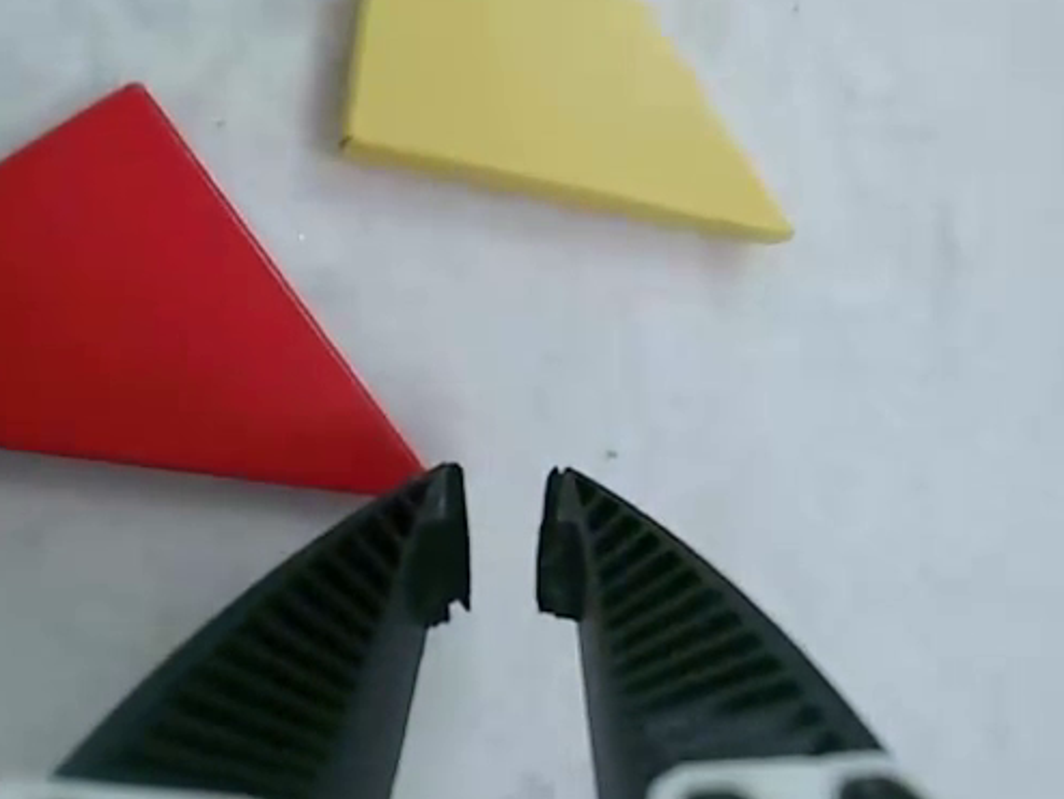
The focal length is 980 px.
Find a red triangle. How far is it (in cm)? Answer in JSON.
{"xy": [80, 304], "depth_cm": 12.5}
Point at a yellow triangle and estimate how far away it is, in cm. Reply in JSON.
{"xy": [515, 67], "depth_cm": 14.0}
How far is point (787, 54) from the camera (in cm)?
16.2
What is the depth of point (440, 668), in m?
0.145
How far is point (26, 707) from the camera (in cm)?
13.1
